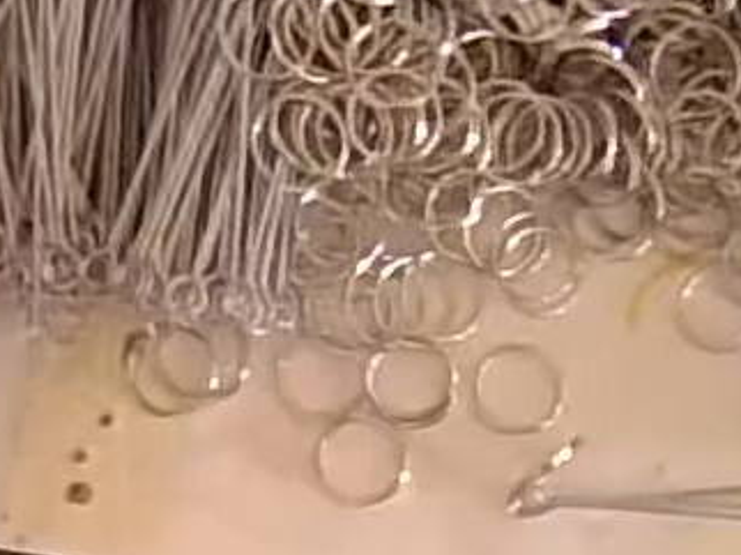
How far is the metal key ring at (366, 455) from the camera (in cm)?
37.7
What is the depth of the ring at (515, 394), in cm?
38.1
